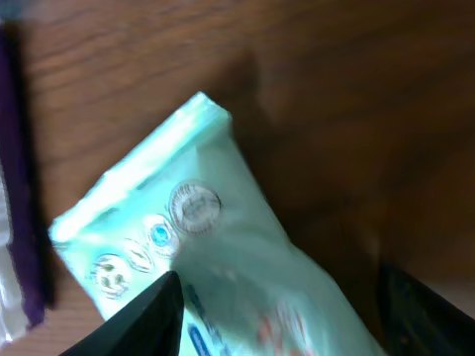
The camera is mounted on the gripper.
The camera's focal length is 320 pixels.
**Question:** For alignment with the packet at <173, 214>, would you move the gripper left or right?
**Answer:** From the hand's current position, the packet at <173, 214> is to the left.

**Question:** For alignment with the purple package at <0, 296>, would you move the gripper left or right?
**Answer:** From the hand's current position, the purple package at <0, 296> is to the left.

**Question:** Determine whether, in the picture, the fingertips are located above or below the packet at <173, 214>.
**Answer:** The fingertips appear below the packet at <173, 214> in the picture.

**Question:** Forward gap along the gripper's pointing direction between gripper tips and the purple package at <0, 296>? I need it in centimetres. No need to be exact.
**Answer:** The axial distance from the jaws to the purple package at <0, 296> is 2 centimetres.

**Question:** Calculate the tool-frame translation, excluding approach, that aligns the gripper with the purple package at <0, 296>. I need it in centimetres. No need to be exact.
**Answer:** To line the gripper up with the purple package at <0, 296> in its own frame, it should move 10 centimetres to the left and 2 centimetres down.

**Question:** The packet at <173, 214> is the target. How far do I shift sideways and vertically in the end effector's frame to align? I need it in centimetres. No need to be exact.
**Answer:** Aligning the claw with the packet at <173, 214> in the end effector's frame takes 3 centimetres to the left and 2 centimetres up.

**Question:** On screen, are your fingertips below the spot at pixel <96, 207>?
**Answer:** Yes.

